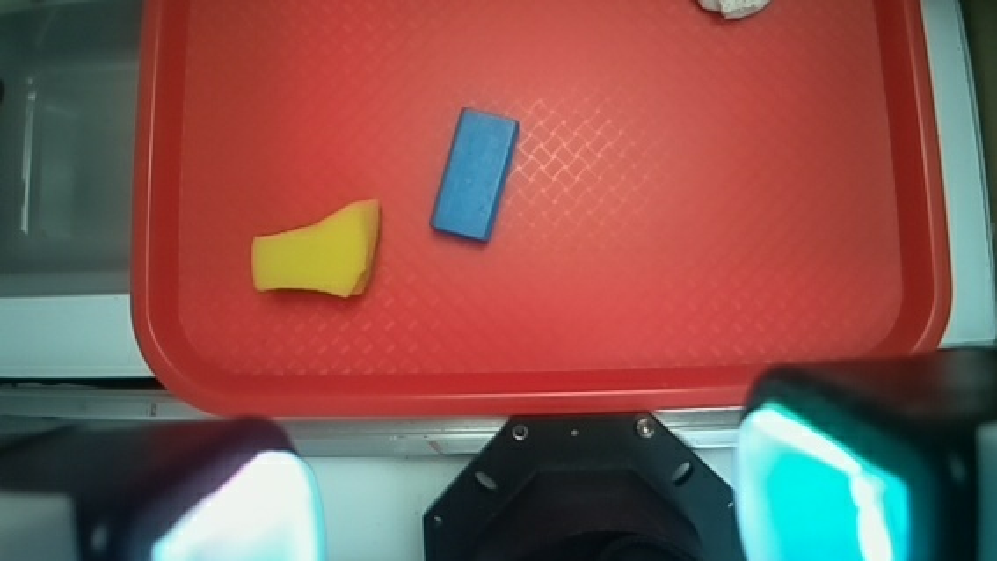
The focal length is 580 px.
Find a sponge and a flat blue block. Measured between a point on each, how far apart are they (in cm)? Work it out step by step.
Sponge: at (319, 254), depth ≈ 26.5 cm
Flat blue block: at (475, 174), depth ≈ 28.0 cm
Difference in the image plane ≈ 8.0 cm
Depth difference = 28.0 - 26.5 = 1.5 cm
Distance = √(difference in the image plane² + depth difference²) = √(8.0² + 1.5²) = 8.1 cm
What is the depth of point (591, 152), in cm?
29.8
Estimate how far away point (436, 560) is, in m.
0.251
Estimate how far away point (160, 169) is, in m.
0.287
